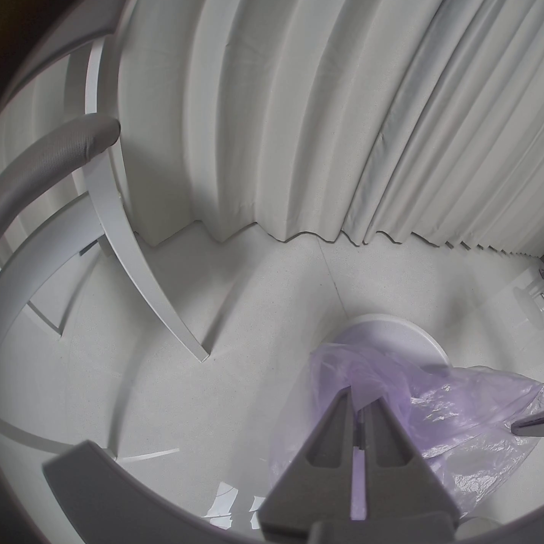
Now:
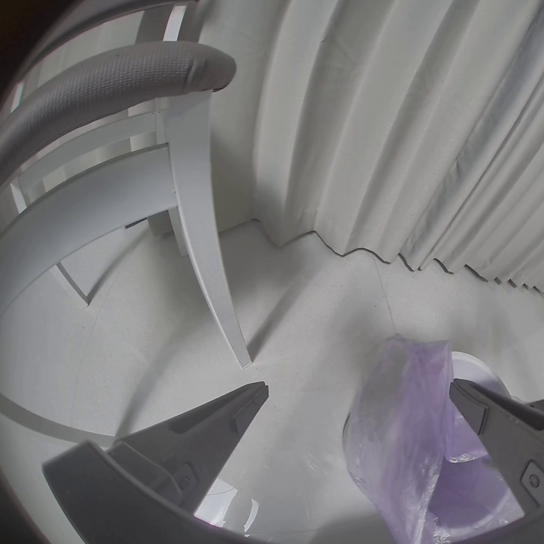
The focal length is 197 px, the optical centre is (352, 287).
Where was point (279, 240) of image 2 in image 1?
[220, 237]
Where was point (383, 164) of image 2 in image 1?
[305, 148]
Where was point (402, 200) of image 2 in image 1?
[333, 179]
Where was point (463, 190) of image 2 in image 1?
[390, 162]
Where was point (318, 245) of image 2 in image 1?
[261, 235]
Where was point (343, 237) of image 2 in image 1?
[281, 224]
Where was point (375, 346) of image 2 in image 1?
[323, 322]
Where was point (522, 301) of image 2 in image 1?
[480, 262]
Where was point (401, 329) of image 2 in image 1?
[349, 303]
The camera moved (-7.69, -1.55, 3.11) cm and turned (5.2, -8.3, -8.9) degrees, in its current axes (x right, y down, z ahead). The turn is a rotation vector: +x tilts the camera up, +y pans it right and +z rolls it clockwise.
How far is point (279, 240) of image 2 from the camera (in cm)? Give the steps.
In image 1: (220, 237)
Lens distortion: too large to triangulate
Depth by eye ≈ 55.9 cm
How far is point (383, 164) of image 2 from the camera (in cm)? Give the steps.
In image 1: (305, 148)
Lens distortion: too large to triangulate
Depth by eye ≈ 43.3 cm
